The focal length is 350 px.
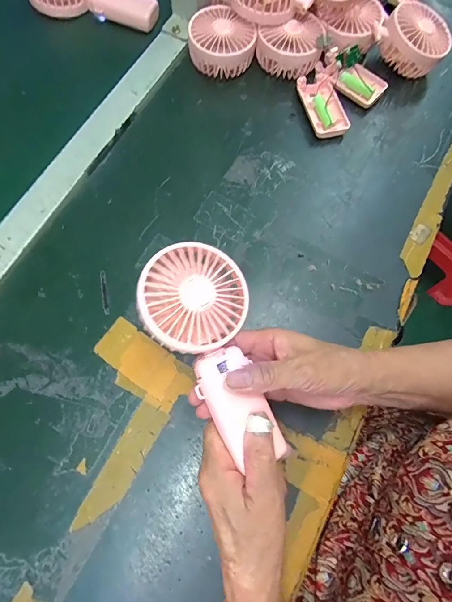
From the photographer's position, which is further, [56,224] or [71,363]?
[56,224]

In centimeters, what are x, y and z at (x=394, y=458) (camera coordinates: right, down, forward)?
(15.9, 14.9, 33.5)

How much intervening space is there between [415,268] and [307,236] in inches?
5.00

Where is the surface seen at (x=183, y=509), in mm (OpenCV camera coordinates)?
(-38, 189, 321)

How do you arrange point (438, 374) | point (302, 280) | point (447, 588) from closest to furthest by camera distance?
point (447, 588), point (438, 374), point (302, 280)

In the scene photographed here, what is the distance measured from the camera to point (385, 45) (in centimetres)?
47.0

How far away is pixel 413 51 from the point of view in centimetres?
44.8

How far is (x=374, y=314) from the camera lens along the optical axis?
1.252 ft

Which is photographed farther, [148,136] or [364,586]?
[148,136]

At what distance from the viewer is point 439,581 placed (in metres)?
0.205

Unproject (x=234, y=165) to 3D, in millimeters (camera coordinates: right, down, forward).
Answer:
(11, -169, 440)

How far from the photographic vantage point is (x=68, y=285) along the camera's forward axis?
0.381 m

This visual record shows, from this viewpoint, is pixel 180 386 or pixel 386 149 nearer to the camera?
pixel 180 386

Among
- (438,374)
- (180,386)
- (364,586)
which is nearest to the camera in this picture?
(364,586)

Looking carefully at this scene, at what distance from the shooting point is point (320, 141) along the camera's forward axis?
45.4cm

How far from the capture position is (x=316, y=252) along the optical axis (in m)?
0.402

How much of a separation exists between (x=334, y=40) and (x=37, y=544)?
649mm

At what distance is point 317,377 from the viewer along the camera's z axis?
0.849 feet

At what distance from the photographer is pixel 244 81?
485 millimetres

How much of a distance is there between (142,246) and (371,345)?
27.1cm

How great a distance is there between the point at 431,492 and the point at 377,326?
0.171 metres

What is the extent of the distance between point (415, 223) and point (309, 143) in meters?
0.165

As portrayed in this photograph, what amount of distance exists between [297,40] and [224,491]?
1.694 ft
